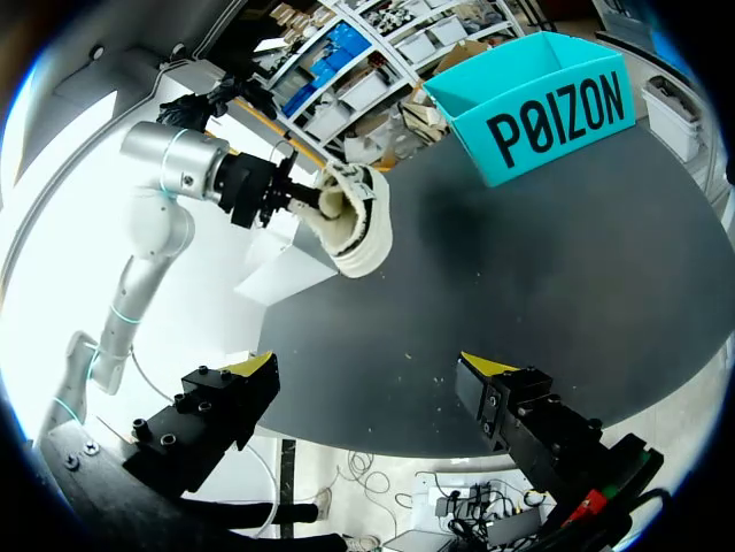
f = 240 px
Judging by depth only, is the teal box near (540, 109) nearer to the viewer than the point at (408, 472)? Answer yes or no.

yes

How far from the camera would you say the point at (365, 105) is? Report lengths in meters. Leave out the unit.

1.822

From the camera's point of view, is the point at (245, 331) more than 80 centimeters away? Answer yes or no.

yes

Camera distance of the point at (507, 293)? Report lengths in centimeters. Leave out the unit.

29.0

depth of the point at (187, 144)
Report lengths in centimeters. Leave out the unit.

22.5

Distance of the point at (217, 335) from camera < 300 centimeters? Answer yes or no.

yes

